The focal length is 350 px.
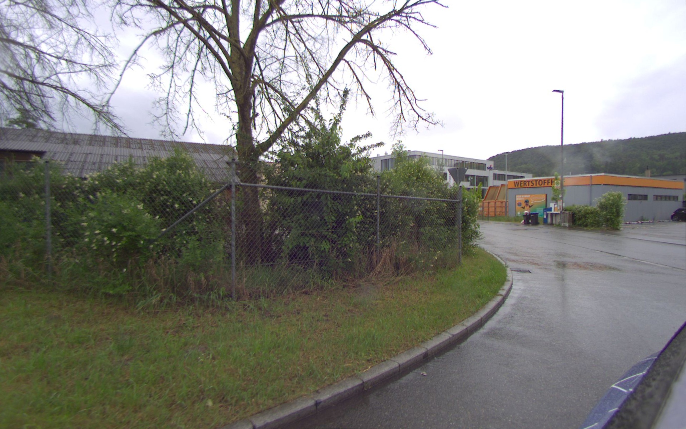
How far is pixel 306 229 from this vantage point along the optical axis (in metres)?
6.40

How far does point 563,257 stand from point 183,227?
37.4 ft

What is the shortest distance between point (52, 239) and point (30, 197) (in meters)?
0.81

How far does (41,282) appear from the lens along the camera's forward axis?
5592mm

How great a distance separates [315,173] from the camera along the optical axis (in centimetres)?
607

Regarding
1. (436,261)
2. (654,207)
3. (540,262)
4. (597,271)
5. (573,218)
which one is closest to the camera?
(436,261)

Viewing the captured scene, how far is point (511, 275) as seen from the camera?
8.05 meters

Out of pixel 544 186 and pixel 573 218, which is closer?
pixel 573 218

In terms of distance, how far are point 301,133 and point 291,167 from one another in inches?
58.7

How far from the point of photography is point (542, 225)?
2899cm

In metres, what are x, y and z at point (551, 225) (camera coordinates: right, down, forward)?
(16.97, 1.13, 28.22)

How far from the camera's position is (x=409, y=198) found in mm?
8915

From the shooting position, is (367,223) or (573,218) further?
(573,218)

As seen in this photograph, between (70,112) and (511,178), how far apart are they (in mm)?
43543

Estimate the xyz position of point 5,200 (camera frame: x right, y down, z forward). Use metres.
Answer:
(-6.65, -0.20, 7.09)

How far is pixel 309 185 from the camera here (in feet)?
22.4

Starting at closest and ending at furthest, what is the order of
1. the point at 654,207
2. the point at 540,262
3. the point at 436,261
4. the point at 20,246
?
the point at 20,246 → the point at 436,261 → the point at 540,262 → the point at 654,207

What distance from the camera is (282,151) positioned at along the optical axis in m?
6.73

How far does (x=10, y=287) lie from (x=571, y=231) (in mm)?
25929

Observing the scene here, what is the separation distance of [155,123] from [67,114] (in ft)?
11.1

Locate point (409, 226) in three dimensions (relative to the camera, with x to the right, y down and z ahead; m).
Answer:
(1.64, 0.36, 8.21)

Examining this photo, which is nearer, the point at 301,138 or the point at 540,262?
the point at 301,138

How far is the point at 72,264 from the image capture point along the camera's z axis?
5.21 metres
